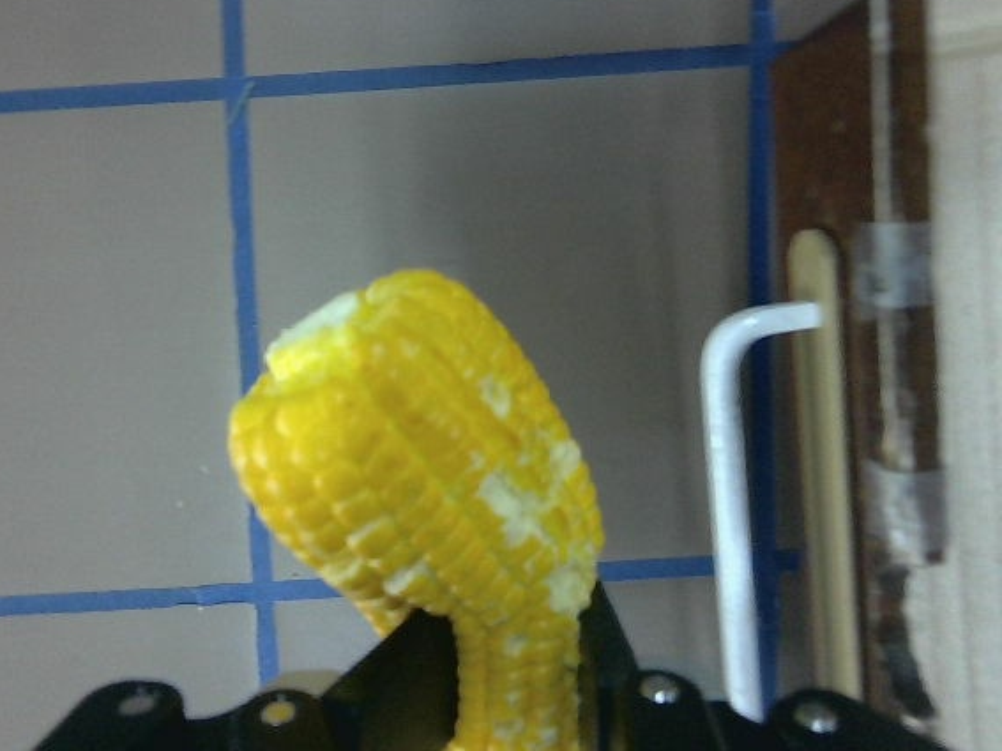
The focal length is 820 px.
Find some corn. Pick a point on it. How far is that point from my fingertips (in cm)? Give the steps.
Where the fingertips would meet: pixel (504, 624), depth ≈ 16.0 cm
Corn: pixel (403, 449), depth ≈ 12.6 cm
Forward = object depth - fingertip depth = 12.6 - 16.0 = -3.4 cm
Right of the fingertips ≈ -1.8 cm
Down from the fingertips ≈ -3.9 cm
Total distance = sqrt(forward^2 + right^2 + down^2) = sqrt((-3.4)^2 + (-1.8)^2 + (-3.9)^2) = 5.5 cm
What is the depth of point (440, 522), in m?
0.13
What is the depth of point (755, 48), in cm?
37.3
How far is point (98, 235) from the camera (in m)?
0.39
